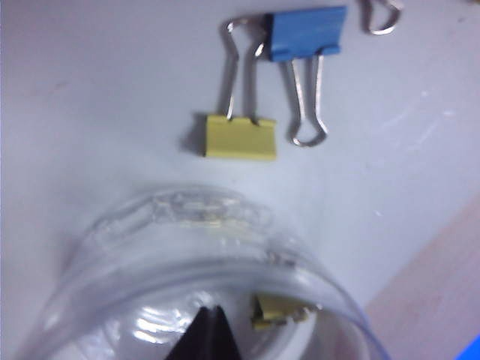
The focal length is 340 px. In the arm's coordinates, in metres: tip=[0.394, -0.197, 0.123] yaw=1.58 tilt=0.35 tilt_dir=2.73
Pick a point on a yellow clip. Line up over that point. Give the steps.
Yellow clip: pixel (235, 138)
Going straight down, the gripper lands at: (207, 256)
Error right in the image ≈ 0.009 m
Error up in the image ≈ 0.047 m
Image right, in the arm's axes = (cos(yaw), sin(yaw)) = (cos(1.58), sin(1.58)) = (-0.009, 1.000)
Image up, in the arm's axes = (-sin(yaw), cos(yaw)) = (-1.000, -0.009)
Move = error right × image right + error up × image up = 0.009 × (-0.009, 1.000) + 0.047 × (-1.000, -0.009) = (-0.047, 0.009) m
New position = tip + move = (0.394, -0.197) + (-0.047, 0.009) = (0.347, -0.188) m
Length of the move = √((-0.047)² + 0.009²) = 0.048 m
Lined up already (within 0.02 m)? 0.048 ≥ 0.02, so no
